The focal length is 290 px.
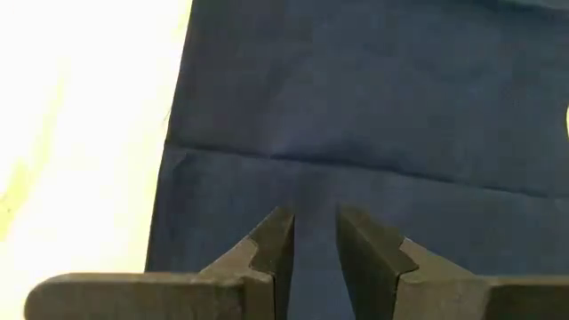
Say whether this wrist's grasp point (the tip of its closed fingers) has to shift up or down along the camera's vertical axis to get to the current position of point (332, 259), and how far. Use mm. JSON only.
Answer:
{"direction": "down", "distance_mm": 33}

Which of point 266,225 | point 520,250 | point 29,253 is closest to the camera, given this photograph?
point 266,225

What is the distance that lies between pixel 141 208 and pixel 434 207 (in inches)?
6.38

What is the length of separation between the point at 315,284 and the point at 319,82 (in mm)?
113

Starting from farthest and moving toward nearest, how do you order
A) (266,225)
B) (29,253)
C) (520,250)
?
1. (520,250)
2. (29,253)
3. (266,225)

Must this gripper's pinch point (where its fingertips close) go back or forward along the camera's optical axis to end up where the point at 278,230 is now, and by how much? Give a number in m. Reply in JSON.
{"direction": "back", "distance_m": 0.033}

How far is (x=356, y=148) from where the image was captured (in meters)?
0.164

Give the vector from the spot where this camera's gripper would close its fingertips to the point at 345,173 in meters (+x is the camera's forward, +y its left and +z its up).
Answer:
(0.053, -0.023, 0.013)

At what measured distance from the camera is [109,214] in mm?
149

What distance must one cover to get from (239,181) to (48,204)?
0.323ft

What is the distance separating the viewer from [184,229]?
0.150 metres

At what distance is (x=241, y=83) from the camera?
0.534ft

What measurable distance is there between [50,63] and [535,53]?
294 mm

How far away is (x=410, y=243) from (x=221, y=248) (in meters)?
0.106

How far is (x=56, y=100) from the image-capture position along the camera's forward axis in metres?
0.153

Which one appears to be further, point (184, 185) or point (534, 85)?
point (534, 85)

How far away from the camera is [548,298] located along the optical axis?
0.116 ft

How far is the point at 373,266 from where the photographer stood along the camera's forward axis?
2.58 inches

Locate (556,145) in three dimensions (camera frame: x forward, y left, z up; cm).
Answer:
(17.9, -17.0, 1.1)

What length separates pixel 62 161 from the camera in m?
0.150

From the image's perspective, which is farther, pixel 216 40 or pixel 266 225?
pixel 216 40

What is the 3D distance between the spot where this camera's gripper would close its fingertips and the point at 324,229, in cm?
5.1

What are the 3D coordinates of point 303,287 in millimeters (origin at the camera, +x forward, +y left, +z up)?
(152, -9, -66)

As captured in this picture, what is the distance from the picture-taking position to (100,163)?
0.497 ft

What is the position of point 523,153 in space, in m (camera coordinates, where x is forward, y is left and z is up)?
(0.176, -0.146, 0.006)

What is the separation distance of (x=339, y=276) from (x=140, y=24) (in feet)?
0.592

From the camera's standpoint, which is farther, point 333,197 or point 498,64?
point 498,64
